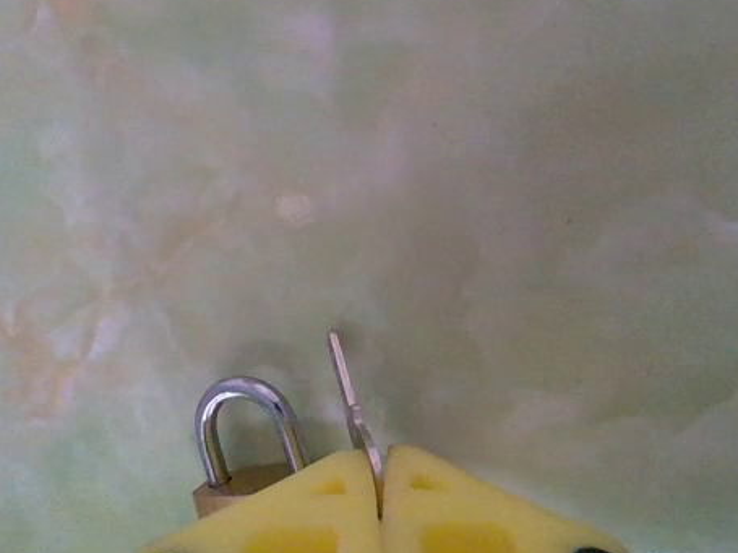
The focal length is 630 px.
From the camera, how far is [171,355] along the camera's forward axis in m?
0.120

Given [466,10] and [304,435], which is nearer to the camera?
[466,10]

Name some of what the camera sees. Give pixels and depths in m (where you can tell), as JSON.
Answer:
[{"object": "brass padlock", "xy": [240, 492]}, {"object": "thin key", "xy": [349, 398], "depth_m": 0.107}]

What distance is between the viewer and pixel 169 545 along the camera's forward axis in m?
0.069

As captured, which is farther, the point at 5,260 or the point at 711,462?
the point at 5,260

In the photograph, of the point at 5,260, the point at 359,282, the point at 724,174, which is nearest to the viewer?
the point at 724,174

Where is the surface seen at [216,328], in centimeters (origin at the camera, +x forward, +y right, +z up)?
(11.5, -2.8, -0.9)

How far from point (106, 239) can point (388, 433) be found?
0.211ft

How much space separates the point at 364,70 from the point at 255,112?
0.80 inches

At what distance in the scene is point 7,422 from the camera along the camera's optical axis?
138 mm

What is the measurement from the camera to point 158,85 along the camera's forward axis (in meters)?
0.110

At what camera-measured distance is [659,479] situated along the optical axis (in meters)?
0.094

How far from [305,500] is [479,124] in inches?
2.24

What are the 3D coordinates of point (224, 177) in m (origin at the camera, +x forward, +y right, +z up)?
(0.109, -0.025, 0.017)

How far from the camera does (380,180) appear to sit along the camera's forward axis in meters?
0.099

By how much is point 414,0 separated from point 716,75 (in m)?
0.043

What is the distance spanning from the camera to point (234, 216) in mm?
110

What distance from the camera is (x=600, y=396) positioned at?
0.095 m
